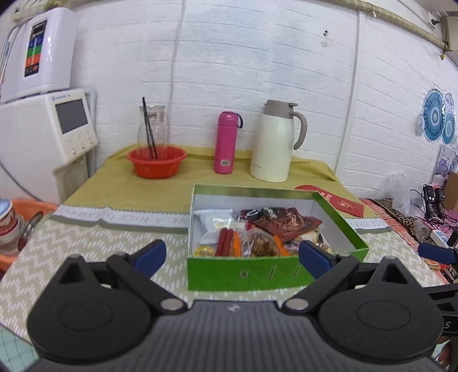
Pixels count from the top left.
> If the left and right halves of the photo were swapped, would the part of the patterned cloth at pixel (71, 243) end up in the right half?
yes
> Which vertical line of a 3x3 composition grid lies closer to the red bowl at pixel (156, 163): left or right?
left
